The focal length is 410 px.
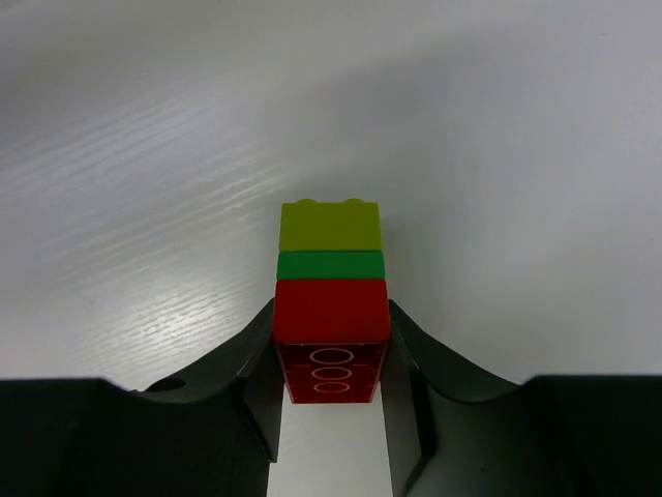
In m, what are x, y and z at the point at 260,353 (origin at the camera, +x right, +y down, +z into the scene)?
(-0.019, 0.024, 0.098)

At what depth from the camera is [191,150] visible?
16.3cm

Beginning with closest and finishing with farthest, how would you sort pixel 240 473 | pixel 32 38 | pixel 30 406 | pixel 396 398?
pixel 30 406, pixel 240 473, pixel 396 398, pixel 32 38

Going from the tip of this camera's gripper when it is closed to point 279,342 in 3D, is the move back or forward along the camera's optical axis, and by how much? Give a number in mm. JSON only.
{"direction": "back", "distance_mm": 41}

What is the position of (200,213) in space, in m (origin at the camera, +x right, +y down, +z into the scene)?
(-0.056, -0.016, 0.165)

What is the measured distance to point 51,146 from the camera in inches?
6.34

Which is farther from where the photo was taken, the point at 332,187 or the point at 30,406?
the point at 332,187

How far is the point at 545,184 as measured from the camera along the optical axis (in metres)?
0.17

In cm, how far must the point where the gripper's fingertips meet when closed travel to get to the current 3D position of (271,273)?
3.4

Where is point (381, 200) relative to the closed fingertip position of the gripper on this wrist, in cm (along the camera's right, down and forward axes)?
(2.0, -4.3, 1.9)

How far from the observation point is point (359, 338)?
10.7cm

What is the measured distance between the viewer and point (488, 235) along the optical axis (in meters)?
0.17

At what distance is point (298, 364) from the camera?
0.391 feet

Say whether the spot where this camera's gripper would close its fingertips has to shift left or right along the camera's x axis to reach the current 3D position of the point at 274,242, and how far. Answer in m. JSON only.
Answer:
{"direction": "left", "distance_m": 0.023}

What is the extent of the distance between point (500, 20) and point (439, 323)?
0.414 feet

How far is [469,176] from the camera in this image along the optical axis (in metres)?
0.17

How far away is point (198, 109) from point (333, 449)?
0.15 m

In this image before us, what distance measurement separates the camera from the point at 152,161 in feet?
0.53

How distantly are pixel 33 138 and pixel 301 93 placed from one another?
10.8cm

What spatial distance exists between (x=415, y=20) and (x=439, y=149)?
2.05 inches

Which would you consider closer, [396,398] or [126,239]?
[396,398]

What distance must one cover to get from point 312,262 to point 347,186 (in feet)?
0.19

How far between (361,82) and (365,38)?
0.056 ft

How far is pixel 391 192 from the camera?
0.17 meters

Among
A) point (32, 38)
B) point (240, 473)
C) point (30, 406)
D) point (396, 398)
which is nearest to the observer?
point (30, 406)

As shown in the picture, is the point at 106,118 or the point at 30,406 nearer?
the point at 30,406

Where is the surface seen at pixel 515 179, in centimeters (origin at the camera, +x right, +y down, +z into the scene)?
(7.4, -3.1, 16.9)
